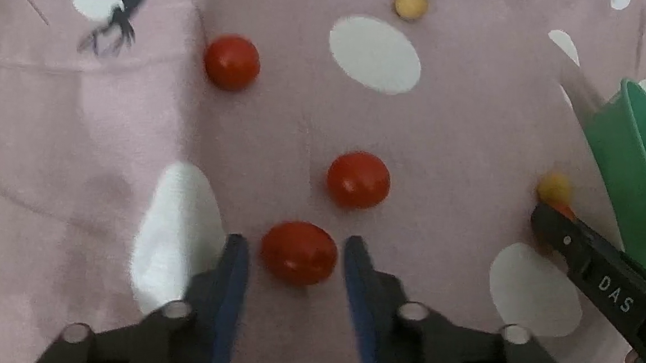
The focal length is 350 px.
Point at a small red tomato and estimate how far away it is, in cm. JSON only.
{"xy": [299, 254], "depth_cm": 13.0}
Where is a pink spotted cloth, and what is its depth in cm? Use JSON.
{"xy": [36, 183], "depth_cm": 12.6}
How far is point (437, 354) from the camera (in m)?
0.061
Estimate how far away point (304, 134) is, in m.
0.178
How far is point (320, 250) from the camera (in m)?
0.132
